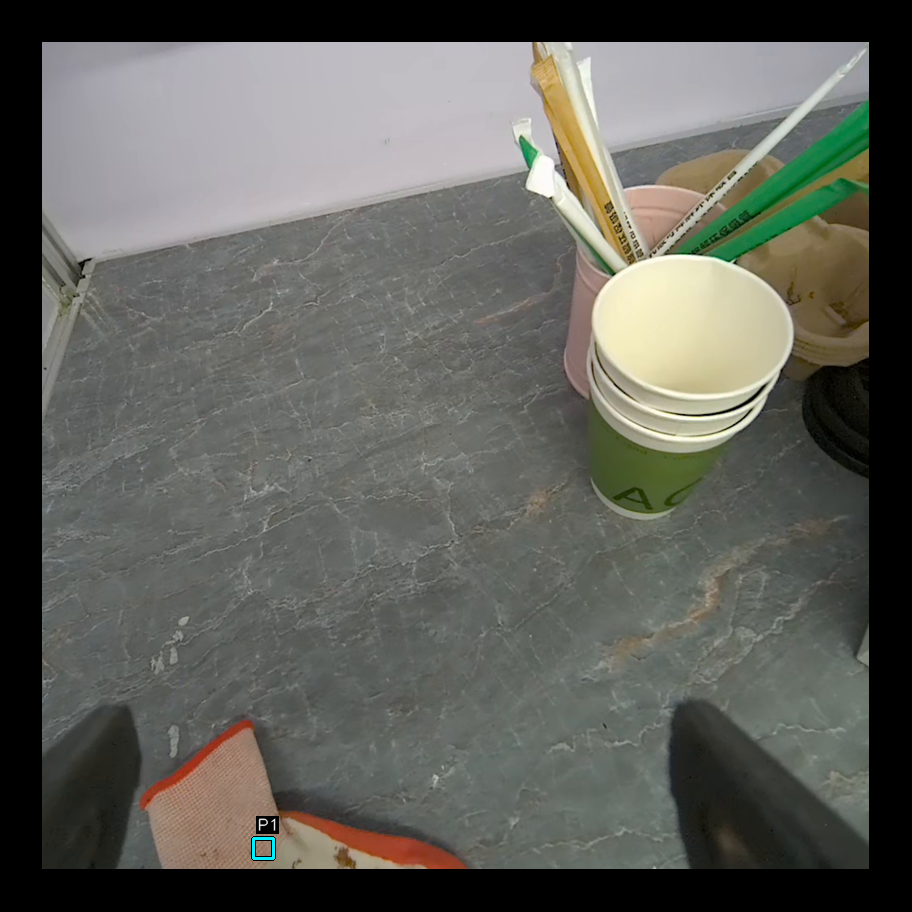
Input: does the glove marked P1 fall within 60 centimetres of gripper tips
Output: Yes.
